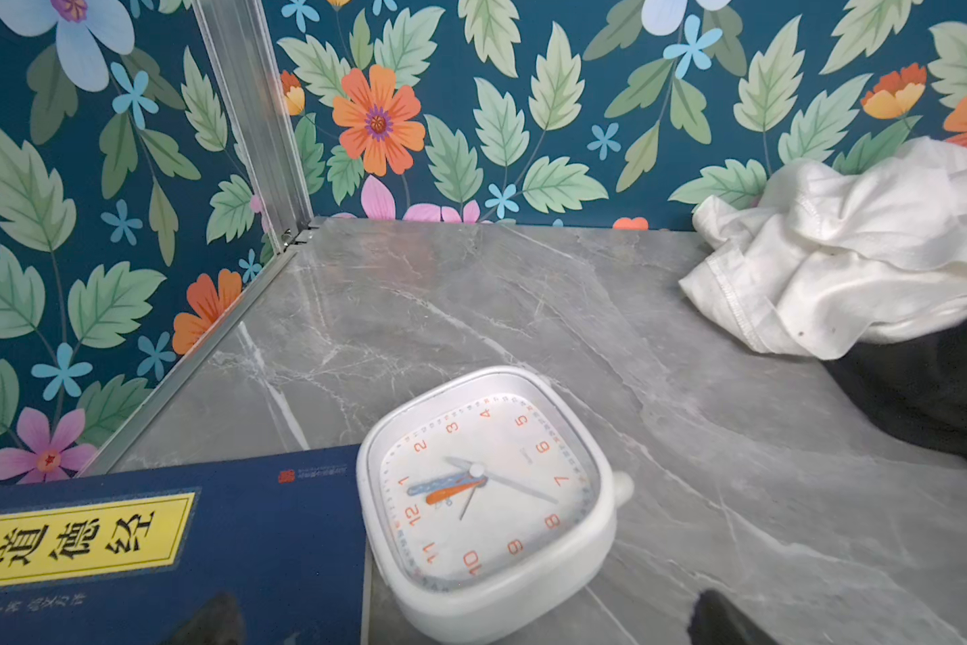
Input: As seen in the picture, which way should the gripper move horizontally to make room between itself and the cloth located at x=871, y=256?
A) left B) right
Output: A) left
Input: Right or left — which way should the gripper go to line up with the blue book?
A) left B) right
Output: A) left
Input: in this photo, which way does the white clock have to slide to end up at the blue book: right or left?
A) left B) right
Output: A) left
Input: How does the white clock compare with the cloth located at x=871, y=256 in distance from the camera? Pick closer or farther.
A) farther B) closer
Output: B) closer
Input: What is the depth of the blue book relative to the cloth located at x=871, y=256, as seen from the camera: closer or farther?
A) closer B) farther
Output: A) closer
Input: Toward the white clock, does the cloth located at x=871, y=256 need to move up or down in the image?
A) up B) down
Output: B) down
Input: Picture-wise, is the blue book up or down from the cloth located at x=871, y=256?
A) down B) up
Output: A) down
